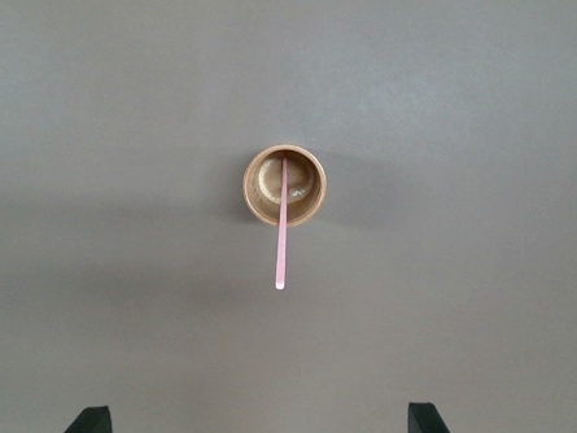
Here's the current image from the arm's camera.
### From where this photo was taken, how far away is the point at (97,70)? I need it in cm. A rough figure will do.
60

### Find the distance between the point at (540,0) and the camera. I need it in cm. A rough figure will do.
58

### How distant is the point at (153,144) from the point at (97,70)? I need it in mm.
107

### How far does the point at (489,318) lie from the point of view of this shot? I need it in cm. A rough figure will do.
64

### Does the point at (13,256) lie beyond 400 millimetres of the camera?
yes

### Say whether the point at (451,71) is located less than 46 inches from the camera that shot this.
yes

